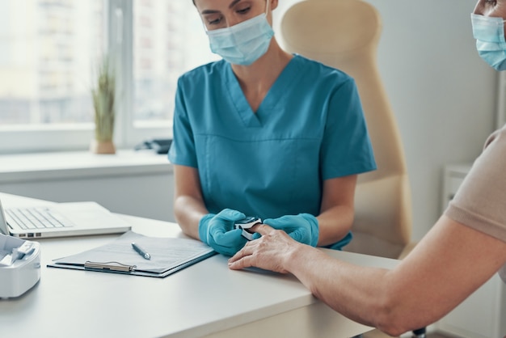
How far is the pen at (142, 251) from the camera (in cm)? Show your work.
Opposite edges: (131, 243), (150, 259)
Actual size across the line of sight: about 4.7 cm
Size in pixels = sqrt((150 - 131)^2 + (259 - 243)^2) = 25 px
Focal length: about 690 px
Distance = focal length * actual size / size in pixels = 690 * 4.7 / 25 = 129.7 cm
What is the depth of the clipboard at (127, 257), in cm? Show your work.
Opposite edges: (48, 266), (214, 252)
Actual size across the line of sight: about 30.8 cm
Size in pixels = sqrt((214 - 48)^2 + (266 - 252)^2) = 167 px
Distance = focal length * actual size / size in pixels = 690 * 30.8 / 167 = 127.3 cm
